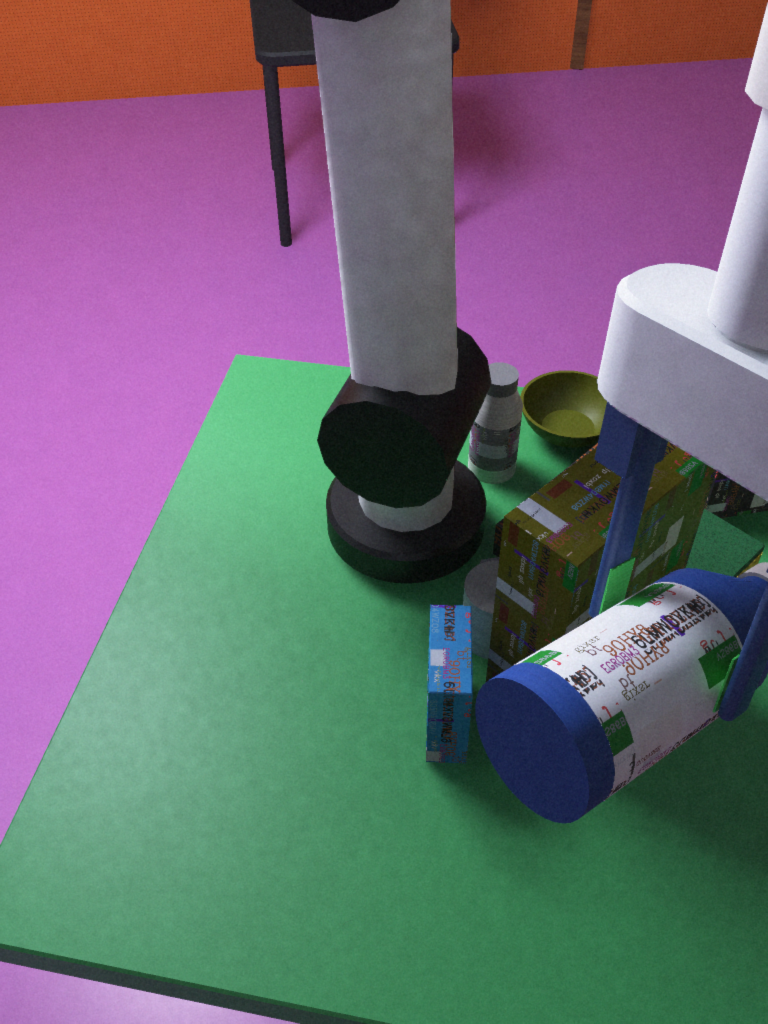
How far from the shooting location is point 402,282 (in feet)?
2.12

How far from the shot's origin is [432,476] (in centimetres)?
72.7

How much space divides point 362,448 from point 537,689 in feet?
1.16

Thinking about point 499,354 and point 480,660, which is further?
point 499,354

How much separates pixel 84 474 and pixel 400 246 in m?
1.41

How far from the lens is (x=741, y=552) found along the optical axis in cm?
78.1

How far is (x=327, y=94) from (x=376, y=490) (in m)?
0.29

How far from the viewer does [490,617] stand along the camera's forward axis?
72.7 centimetres

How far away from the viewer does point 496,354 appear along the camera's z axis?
215.6cm

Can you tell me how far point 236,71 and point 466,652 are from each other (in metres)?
2.79

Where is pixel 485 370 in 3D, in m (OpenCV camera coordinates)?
(0.077, -0.108, 0.773)

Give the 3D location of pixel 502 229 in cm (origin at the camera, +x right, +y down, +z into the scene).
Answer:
(29.2, -69.6, 250.4)

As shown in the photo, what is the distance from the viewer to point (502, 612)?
25.92 inches

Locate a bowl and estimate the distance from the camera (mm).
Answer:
[564,407], 956 mm

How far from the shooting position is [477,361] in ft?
2.50

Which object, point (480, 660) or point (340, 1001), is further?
point (480, 660)

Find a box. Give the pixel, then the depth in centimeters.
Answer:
[449,683], 64.6 centimeters

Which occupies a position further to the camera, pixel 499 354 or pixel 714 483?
pixel 499 354

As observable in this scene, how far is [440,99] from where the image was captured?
0.58m
